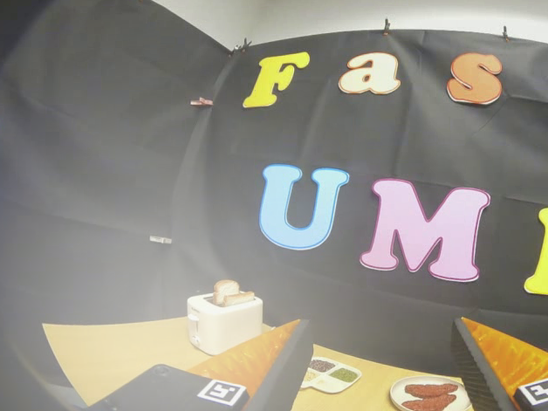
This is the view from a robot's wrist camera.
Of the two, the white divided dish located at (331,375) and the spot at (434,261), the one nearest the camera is the white divided dish located at (331,375).
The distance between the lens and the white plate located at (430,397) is 0.440 m.
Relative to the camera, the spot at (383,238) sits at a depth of 0.764 m.
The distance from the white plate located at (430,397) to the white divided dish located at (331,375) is 0.241 m.
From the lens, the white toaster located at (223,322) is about 0.665 m away.
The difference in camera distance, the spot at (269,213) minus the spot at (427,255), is 0.333 m.
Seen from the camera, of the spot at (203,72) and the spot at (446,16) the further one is the spot at (203,72).
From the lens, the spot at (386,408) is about 0.414 m away.
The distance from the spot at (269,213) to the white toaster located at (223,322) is 0.476 m.
